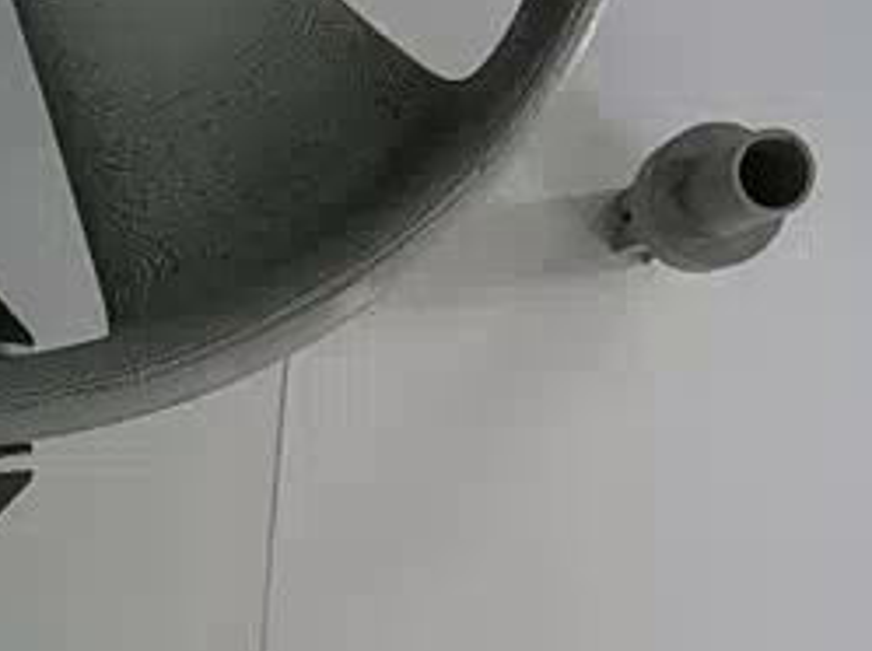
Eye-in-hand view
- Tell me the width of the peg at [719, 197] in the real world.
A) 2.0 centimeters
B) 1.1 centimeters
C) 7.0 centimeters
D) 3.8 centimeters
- C
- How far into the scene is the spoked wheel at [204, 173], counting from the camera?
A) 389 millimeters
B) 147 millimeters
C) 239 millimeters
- B
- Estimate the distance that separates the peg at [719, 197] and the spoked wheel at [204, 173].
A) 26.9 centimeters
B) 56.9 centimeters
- A
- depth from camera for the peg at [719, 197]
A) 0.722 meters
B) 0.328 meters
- B
